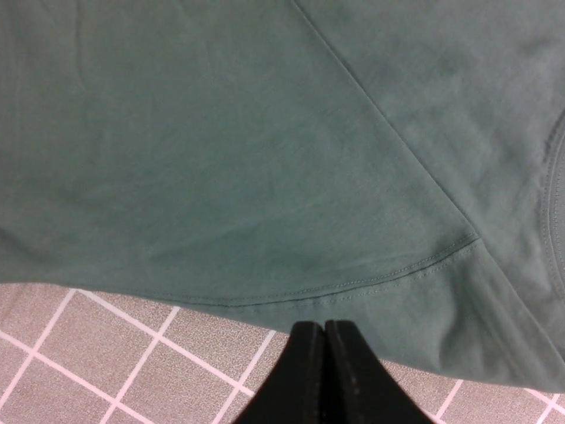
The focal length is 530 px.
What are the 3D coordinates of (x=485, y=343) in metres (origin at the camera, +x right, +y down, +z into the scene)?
(0.105, 0.068, 0.272)

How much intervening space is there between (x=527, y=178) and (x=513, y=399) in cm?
12.3

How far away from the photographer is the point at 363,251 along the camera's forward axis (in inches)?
11.01

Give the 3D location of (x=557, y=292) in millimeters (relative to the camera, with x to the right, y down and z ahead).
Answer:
(146, 43, 278)

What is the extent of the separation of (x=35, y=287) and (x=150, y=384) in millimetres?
78

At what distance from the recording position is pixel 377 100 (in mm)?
283

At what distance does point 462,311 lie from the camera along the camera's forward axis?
27.5 cm

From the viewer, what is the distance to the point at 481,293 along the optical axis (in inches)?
10.88

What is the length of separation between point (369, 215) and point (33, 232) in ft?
0.553

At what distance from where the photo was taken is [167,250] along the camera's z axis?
0.276 metres

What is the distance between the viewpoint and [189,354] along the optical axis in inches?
11.20

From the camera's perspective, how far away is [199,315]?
0.938 ft

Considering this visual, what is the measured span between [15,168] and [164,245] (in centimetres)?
8.2

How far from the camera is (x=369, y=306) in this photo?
0.278 m

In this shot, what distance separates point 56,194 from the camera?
0.274 m

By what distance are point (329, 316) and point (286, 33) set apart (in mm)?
150

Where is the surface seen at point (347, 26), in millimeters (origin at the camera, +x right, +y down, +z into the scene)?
(34, -97, 282)

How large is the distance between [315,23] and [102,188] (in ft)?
0.455
